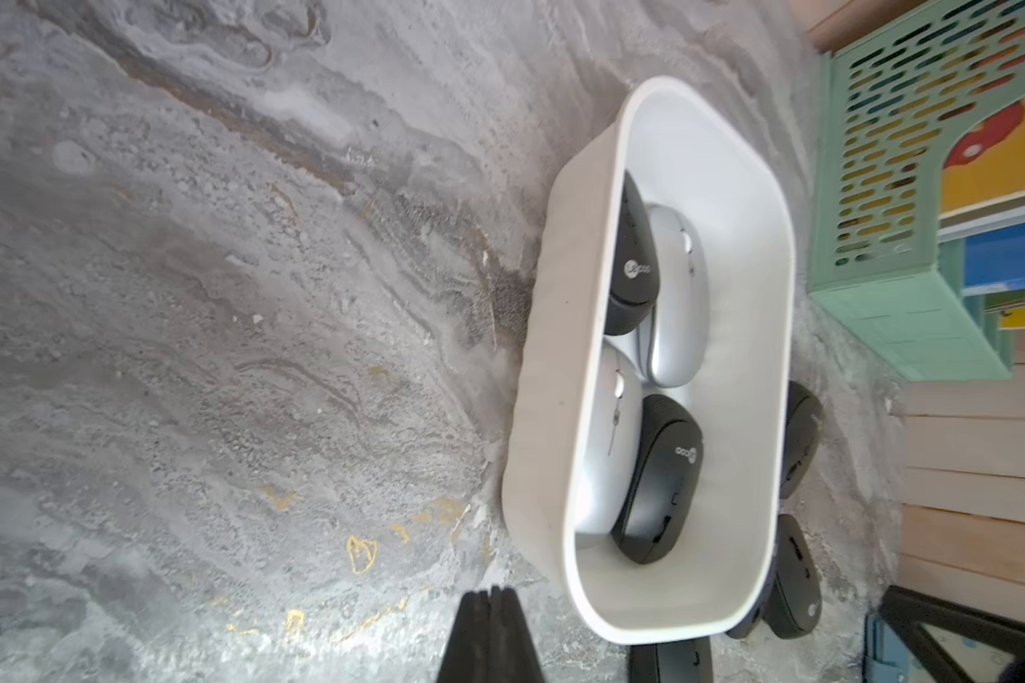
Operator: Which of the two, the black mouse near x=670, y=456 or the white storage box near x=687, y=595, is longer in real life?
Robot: white storage box
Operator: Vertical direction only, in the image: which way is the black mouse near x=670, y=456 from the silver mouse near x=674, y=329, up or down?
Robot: down
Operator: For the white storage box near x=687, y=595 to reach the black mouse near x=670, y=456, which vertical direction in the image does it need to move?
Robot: up
